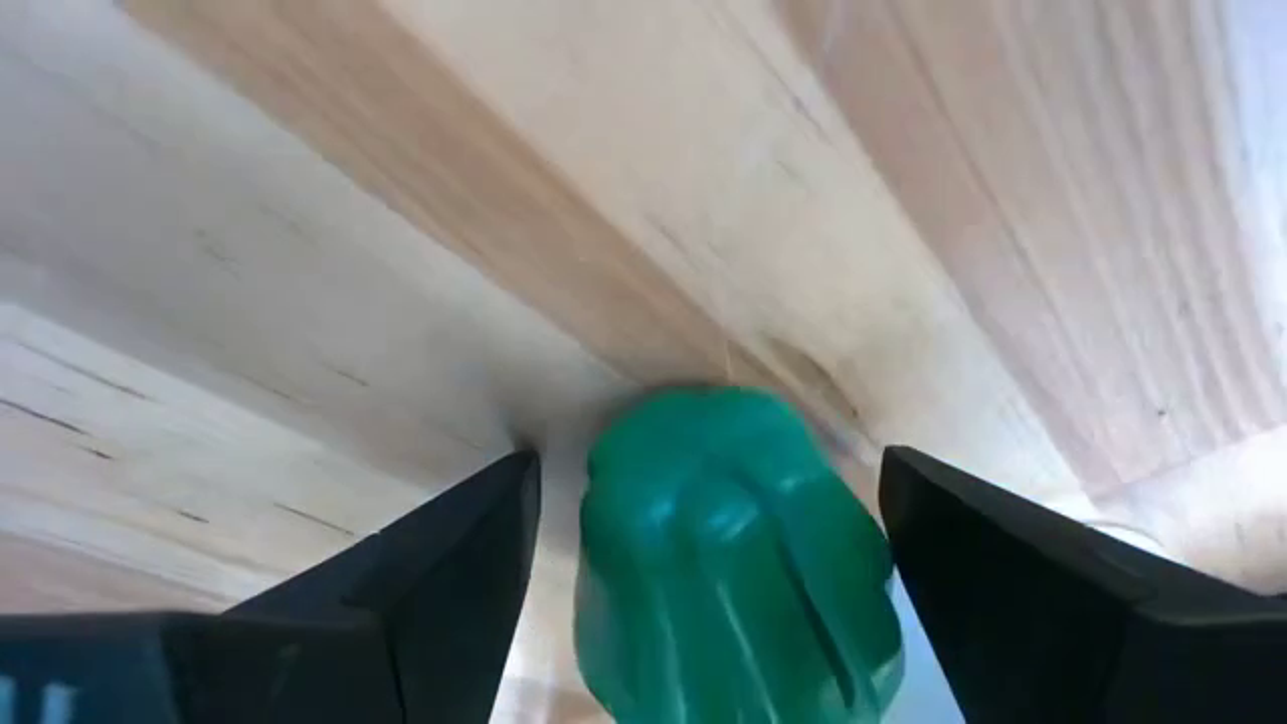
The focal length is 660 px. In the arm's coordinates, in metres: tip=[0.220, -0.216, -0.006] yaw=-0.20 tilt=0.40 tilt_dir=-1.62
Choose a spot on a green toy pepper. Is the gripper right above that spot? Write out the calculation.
Green toy pepper: pixel (739, 622)
Going straight down, the gripper lands at: (719, 475)
Offset right in the picture: about -0.001 m
Offset up in the picture: about 0.005 m (as if seen from straight overhead; perspective puts the point's pixel below the landing spot)
Picture right, in the arm's axes = (cos(yaw), sin(yaw)) = (cos(-0.20), sin(-0.20)) = (0.980, -0.199)
Picture up, in the arm's axes = (-sin(yaw), cos(yaw)) = (0.199, 0.980)
Move = offset right * picture right + offset up * picture up = -0.001 * (0.980, -0.199) + 0.005 * (0.199, 0.980) = (0.000, 0.005) m
Goal = tip + move = (0.220, -0.216) + (0.000, 0.005) = (0.220, -0.211) m
Length of the move = sqrt(0.000^2 + 0.005^2) = 0.005 m
Lined up (within 0.02 m)? 0.005 < 0.02, so yes
